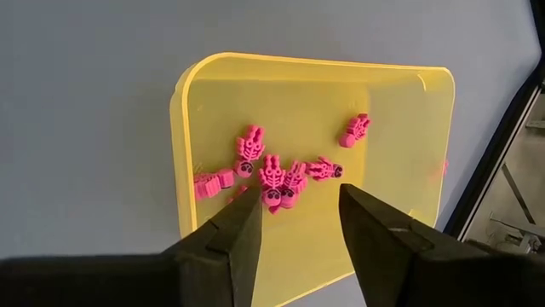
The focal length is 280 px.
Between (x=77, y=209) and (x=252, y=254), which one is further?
(x=77, y=209)

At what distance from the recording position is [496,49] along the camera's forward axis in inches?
13.42

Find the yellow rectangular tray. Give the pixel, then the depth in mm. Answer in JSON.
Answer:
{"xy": [400, 128], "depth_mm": 223}

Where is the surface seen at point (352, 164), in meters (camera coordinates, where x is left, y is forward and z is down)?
(-0.071, 0.245, 0.009)

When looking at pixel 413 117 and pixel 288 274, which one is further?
pixel 413 117

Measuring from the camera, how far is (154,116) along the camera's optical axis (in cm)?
15.8

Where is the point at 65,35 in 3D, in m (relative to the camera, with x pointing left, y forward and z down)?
(0.098, 0.130, -0.056)

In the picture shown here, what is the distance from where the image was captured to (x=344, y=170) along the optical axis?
24.1cm

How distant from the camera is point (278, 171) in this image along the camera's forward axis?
0.191m

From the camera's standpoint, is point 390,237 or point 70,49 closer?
point 390,237

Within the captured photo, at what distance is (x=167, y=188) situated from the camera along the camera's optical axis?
0.555ft

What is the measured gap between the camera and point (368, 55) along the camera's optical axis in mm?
232

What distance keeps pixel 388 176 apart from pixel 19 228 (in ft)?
0.815

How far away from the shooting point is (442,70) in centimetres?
17.7

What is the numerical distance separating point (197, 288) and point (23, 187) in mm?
144

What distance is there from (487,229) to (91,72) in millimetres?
3037

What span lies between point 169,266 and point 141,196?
143 millimetres

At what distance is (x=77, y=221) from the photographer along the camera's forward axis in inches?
5.83
